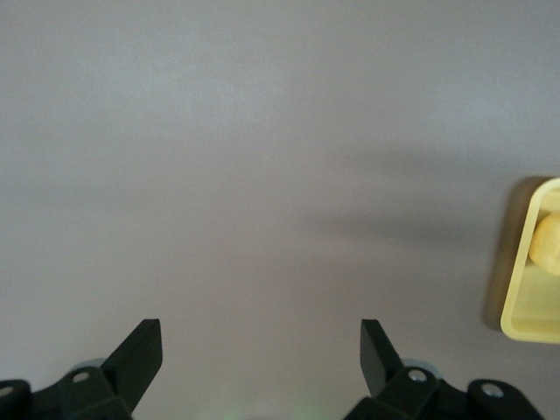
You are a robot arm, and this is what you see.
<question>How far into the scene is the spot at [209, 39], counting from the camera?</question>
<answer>~47.0 cm</answer>
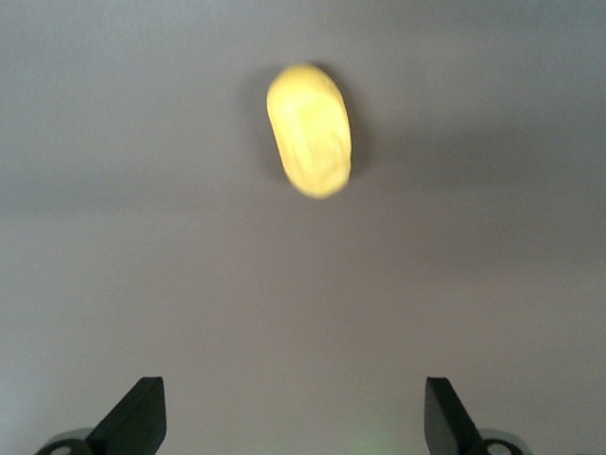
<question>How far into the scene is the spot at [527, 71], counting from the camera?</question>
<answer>~30.7 cm</answer>
